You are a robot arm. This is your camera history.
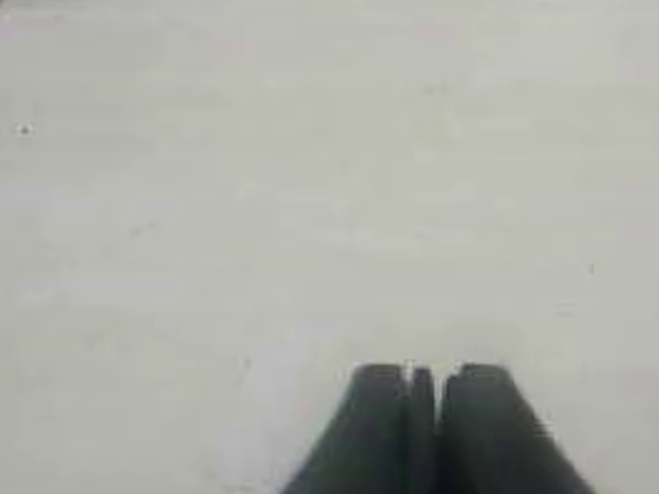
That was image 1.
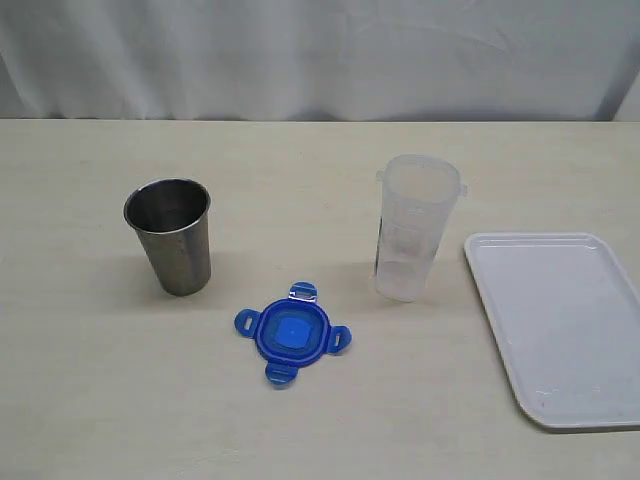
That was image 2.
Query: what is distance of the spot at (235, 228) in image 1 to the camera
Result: ~48 centimetres
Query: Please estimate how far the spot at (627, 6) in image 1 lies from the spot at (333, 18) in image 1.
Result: ~15 centimetres
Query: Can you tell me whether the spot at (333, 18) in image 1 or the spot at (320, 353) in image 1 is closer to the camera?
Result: the spot at (320, 353) in image 1
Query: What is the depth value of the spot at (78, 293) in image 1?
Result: ~45 centimetres
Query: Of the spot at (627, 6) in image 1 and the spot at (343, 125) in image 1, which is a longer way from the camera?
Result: the spot at (627, 6) in image 1
